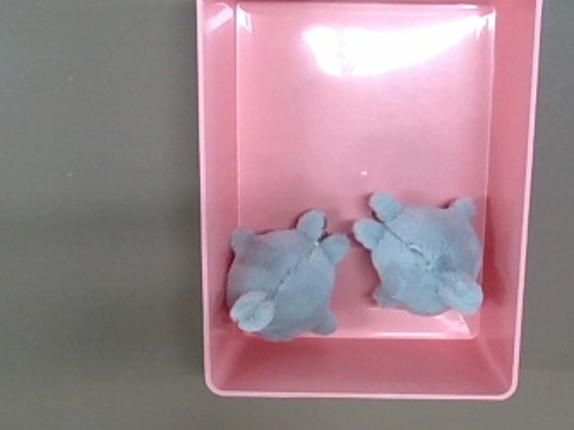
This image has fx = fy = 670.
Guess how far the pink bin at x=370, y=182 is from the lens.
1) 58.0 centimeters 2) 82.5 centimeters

1

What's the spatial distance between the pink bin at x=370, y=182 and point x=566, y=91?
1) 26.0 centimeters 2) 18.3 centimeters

2

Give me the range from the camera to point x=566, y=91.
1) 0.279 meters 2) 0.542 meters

2

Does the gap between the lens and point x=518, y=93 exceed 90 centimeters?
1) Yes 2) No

2

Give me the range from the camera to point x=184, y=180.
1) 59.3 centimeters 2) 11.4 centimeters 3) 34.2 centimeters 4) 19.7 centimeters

1

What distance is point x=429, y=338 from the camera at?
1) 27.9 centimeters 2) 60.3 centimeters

2

